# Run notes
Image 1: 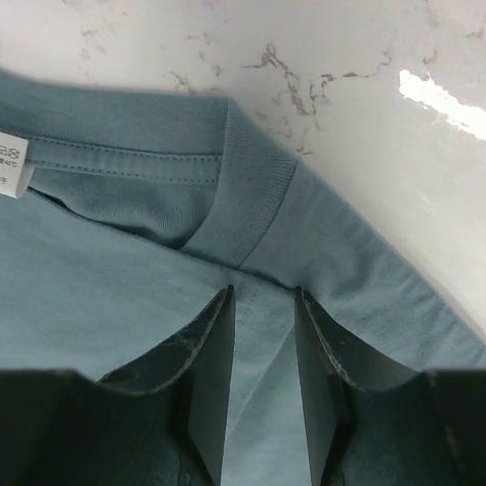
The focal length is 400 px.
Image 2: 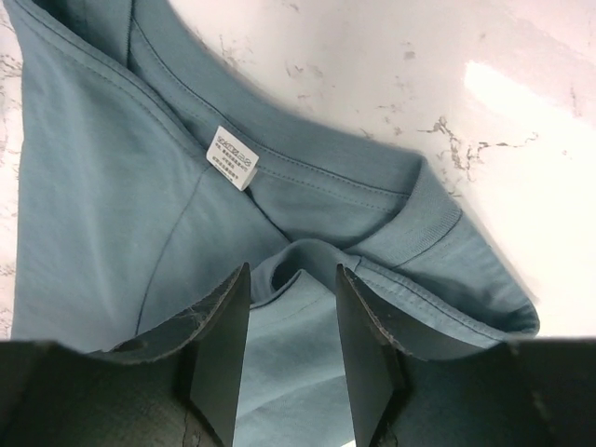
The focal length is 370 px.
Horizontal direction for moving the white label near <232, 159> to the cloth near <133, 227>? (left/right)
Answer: left
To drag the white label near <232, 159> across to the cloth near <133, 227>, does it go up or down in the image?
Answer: down
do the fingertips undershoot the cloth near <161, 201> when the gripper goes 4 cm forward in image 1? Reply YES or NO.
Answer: NO
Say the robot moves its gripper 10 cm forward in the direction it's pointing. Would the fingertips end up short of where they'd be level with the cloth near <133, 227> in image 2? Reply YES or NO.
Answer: NO
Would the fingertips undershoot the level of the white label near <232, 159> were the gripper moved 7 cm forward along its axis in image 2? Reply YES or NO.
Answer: NO
